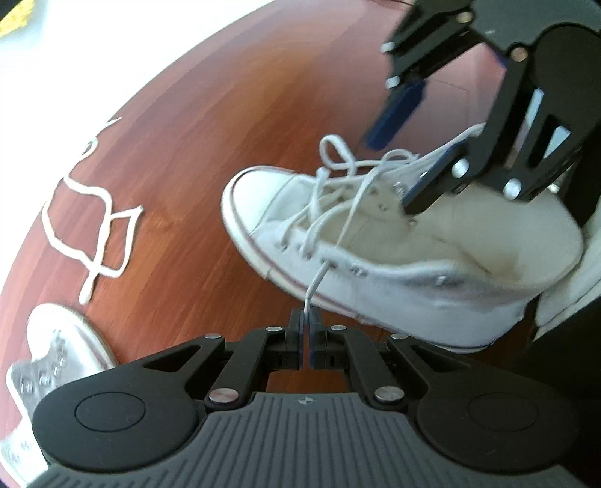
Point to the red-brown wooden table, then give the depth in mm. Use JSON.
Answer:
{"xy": [225, 113], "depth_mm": 347}

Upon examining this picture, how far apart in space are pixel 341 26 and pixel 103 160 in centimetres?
54.5

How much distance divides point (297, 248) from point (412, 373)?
125 millimetres

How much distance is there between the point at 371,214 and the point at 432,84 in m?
0.313

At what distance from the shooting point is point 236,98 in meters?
0.363

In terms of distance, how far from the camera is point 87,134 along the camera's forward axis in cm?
38.1

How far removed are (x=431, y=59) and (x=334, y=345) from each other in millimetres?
153

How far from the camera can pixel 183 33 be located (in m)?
0.466

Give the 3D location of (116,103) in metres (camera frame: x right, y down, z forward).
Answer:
(-0.379, -0.287, 0.412)

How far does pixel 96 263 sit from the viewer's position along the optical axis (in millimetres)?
257

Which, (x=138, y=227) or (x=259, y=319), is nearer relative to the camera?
(x=259, y=319)

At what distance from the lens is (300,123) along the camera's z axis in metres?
0.318

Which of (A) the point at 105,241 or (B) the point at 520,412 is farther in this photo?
(A) the point at 105,241

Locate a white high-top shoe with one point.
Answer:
(432, 263)

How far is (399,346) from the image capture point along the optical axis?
92mm

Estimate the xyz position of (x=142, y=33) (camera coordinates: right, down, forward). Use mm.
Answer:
(-337, -438, 374)

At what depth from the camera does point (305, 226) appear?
0.189 metres

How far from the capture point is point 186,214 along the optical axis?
0.897 feet

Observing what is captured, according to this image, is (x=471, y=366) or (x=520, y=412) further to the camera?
(x=471, y=366)
